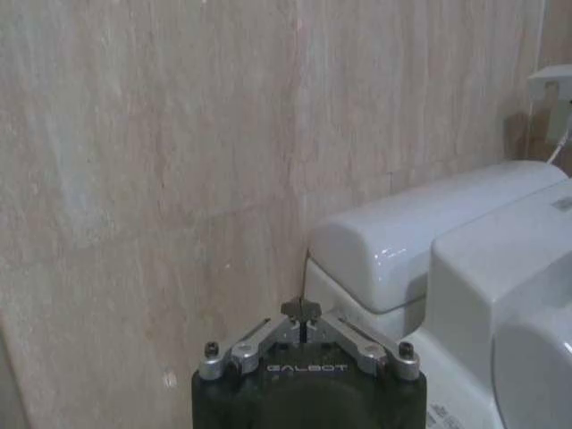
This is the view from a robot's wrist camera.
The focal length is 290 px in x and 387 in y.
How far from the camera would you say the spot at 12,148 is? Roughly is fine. 295 mm
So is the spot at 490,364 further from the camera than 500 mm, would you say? No
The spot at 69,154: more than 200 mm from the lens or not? Yes
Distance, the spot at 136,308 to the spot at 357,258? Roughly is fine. 286 mm
